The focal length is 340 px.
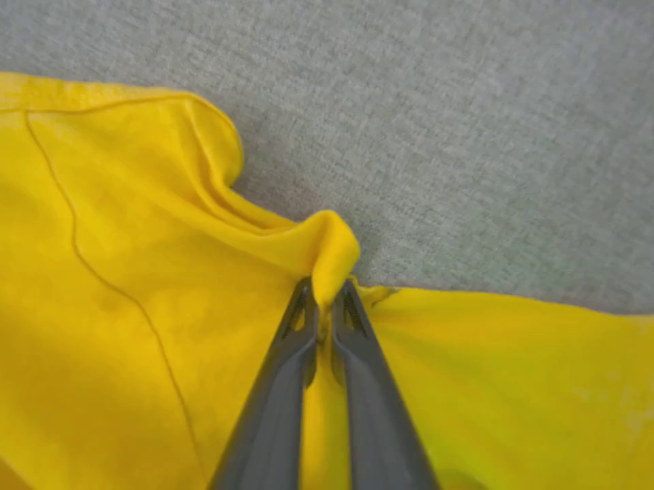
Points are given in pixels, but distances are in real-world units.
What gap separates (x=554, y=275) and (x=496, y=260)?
0.70 inches

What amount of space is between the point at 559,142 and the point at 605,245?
1.30 inches

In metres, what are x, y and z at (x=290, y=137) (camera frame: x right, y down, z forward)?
(-0.010, -0.030, 0.095)

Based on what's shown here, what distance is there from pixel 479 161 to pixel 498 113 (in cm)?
1.4

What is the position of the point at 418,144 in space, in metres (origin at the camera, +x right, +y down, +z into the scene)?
(0.026, -0.028, 0.094)

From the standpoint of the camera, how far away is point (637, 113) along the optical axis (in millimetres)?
91

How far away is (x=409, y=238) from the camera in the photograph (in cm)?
9.7

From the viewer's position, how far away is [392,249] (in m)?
0.098

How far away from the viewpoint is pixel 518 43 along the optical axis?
90 millimetres

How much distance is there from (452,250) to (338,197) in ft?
0.119

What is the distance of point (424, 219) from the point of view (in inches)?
3.79

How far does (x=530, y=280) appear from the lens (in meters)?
0.098

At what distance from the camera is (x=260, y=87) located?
94mm

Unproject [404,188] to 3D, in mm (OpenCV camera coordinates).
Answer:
(22, -16, 95)

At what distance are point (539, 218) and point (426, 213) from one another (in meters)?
0.032

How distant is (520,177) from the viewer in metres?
0.094

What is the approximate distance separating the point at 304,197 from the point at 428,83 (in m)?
0.046

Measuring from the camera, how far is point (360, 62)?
3.59 inches
